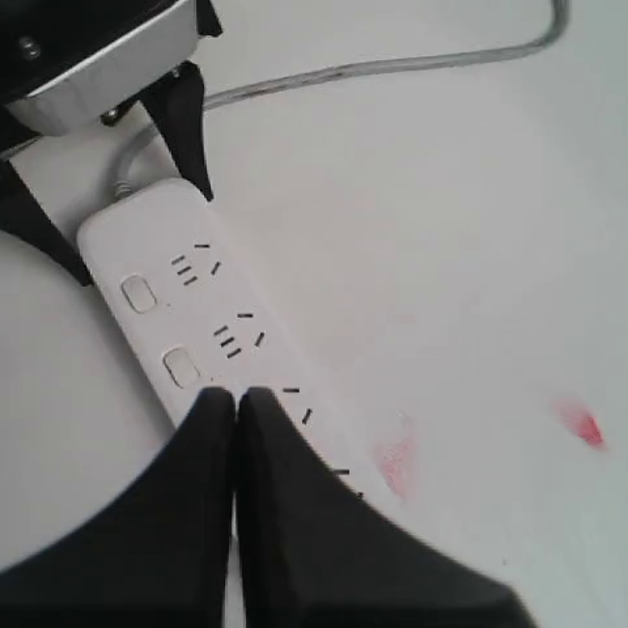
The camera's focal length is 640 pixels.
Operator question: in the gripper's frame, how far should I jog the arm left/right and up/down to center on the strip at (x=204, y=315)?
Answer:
left: 1.0 cm, then down: 4.7 cm
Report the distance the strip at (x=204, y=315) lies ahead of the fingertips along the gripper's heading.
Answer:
around 18.4 cm
